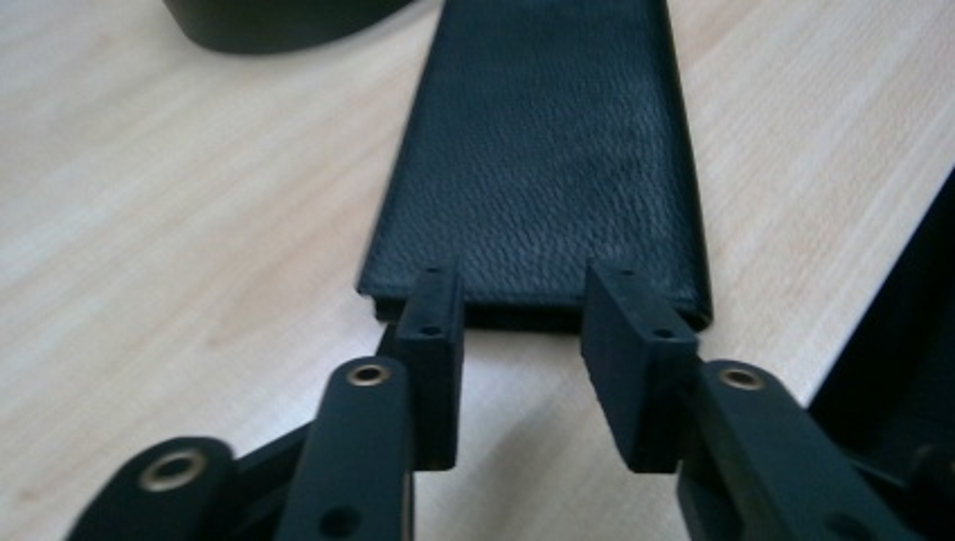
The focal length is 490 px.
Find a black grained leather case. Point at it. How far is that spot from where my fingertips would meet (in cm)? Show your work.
Where the fingertips would meet: pixel (519, 303), depth: about 11.4 cm
Black grained leather case: pixel (546, 176), depth: about 16.0 cm
Forward = object depth - fingertip depth = 16.0 - 11.4 = 4.6 cm
Right of the fingertips: about 1.3 cm
Down from the fingertips: about -3.8 cm
Straight-line distance = sqrt(forward^2 + right^2 + down^2) = sqrt(4.6^2 + 1.3^2 + (-3.8)^2) = 6.1 cm
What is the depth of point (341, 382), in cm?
6.7
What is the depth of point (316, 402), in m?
0.138
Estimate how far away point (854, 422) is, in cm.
11.9
